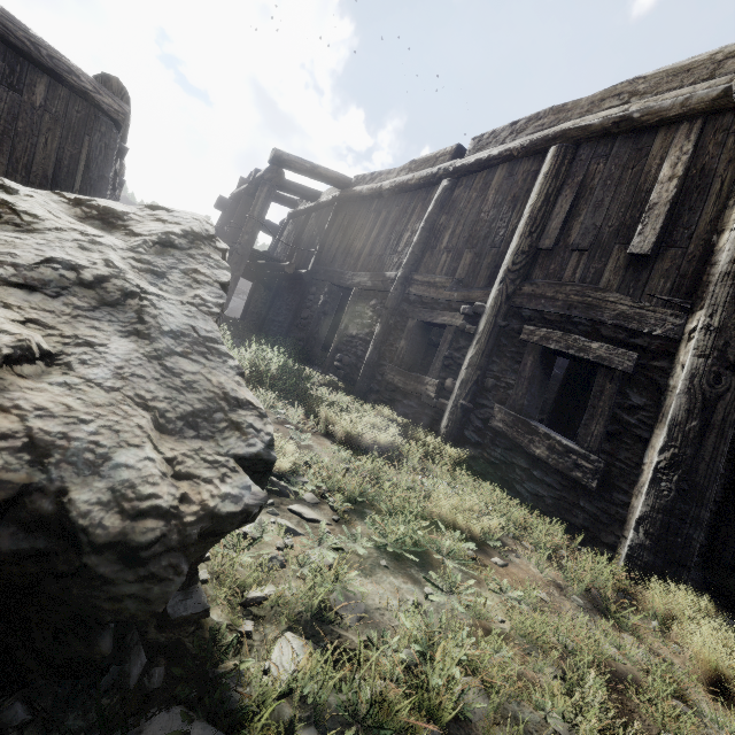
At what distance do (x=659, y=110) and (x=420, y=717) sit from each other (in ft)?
20.1

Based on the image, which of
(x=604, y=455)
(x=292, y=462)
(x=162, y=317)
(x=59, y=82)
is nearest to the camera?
(x=162, y=317)

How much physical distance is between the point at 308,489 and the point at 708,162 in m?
5.13

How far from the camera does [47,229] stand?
1.53 meters

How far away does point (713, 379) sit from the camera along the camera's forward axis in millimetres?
3217

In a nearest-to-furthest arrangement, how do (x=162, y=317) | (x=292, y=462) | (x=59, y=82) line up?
(x=162, y=317) → (x=292, y=462) → (x=59, y=82)

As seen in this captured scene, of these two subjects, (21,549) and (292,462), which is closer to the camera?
(21,549)

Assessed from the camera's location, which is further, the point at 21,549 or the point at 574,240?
the point at 574,240

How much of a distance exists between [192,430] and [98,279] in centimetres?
76

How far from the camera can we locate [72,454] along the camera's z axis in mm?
788

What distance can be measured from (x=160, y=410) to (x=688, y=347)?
430 centimetres

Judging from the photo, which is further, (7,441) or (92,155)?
(92,155)

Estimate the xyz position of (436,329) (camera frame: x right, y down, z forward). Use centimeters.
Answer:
(372, -206, 1969)

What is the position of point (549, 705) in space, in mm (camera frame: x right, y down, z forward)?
(726, 1349, 1466)

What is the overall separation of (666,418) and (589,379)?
346 cm

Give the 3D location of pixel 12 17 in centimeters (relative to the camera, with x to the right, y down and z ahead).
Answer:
(-459, -452, 475)

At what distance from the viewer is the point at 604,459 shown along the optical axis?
3.76 metres

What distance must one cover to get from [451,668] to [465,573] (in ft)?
3.25

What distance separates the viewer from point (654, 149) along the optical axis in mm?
4332

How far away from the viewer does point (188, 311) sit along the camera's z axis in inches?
56.9

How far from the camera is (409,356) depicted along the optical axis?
6.65 metres

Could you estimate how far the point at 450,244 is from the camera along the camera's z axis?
6637 mm

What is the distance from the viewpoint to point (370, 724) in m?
1.18
